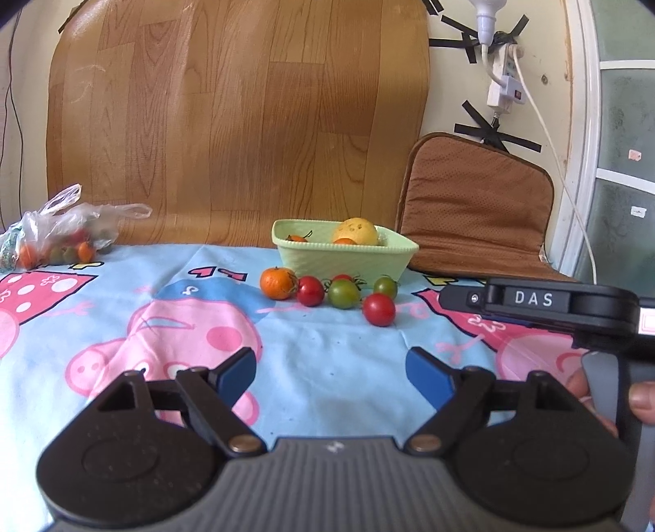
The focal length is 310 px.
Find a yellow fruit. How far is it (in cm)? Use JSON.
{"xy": [354, 232], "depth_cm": 42.2}
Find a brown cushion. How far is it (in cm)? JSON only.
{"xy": [475, 221], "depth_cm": 54.5}
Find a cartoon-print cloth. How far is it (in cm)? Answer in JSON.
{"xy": [163, 319], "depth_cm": 24.1}
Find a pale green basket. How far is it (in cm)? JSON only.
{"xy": [348, 255], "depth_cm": 32.3}
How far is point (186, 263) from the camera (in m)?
0.377
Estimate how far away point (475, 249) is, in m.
0.549
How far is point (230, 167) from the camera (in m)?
0.467
